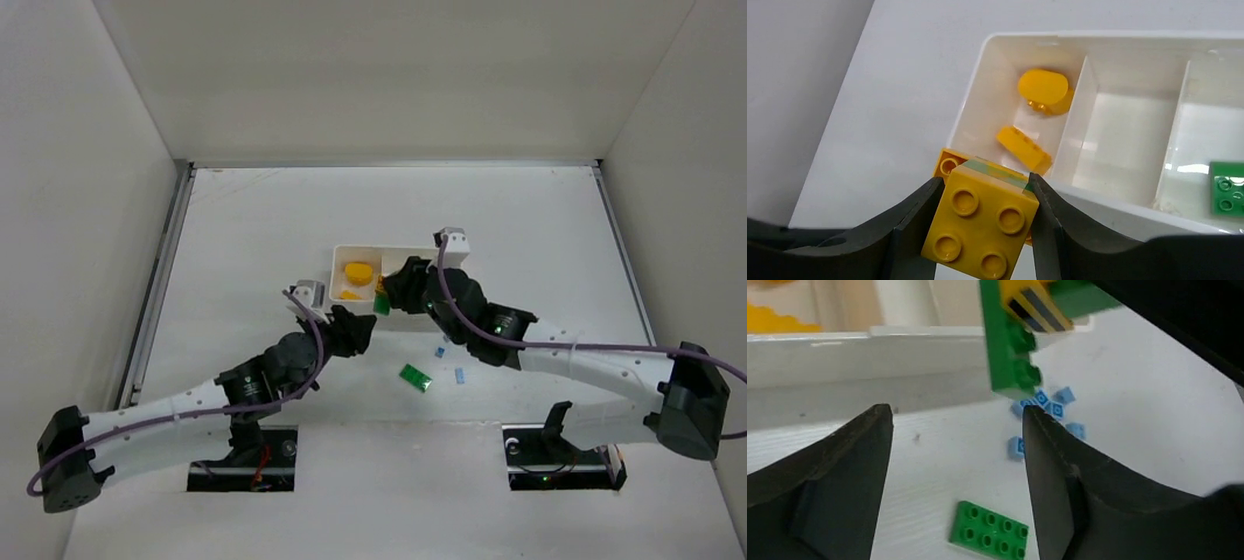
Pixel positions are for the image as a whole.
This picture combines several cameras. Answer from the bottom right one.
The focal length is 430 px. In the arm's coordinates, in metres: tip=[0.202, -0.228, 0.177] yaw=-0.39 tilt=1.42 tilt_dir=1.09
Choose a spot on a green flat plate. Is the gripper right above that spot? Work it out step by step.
Green flat plate: pixel (991, 533)
Spot straight below the gripper: (834, 503)
Offset right in the image ≈ 0.119 m
Offset up in the image ≈ -0.011 m
Image right, in the arm's axes = (cos(yaw), sin(yaw)) = (cos(-0.39), sin(-0.39)) = (0.925, -0.380)
Image up, in the arm's axes = (-sin(yaw), cos(yaw)) = (0.380, 0.925)
Move = offset right × image right + offset up × image up = 0.119 × (0.925, -0.380) + (-0.011) × (0.380, 0.925) = (0.106, -0.055) m
New position = tip + move = (0.202, -0.228) + (0.106, -0.055) = (0.308, -0.283) m
Distance to move = √(0.106² + (-0.055)²) = 0.119 m
Lined up (within 0.02 m)? 0.119 ≥ 0.02, so no
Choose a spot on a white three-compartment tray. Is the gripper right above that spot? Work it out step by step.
White three-compartment tray: pixel (846, 359)
Spot straight below the gripper: (834, 503)
Offset right in the image ≈ -0.019 m (measured parallel to the ground, though from here the point appears right of the landing spot)
Offset up in the image ≈ 0.077 m
Image right, in the arm's axes = (cos(yaw), sin(yaw)) = (cos(-0.39), sin(-0.39)) = (0.925, -0.380)
Image up, in the arm's axes = (-sin(yaw), cos(yaw)) = (0.380, 0.925)
Move = offset right × image right + offset up × image up = -0.019 × (0.925, -0.380) + 0.077 × (0.380, 0.925) = (0.012, 0.078) m
New position = tip + move = (0.202, -0.228) + (0.012, 0.078) = (0.214, -0.150) m
Distance to move = √(0.012² + 0.078²) = 0.079 m
Lined up (within 0.02 m)? 0.079 ≥ 0.02, so no
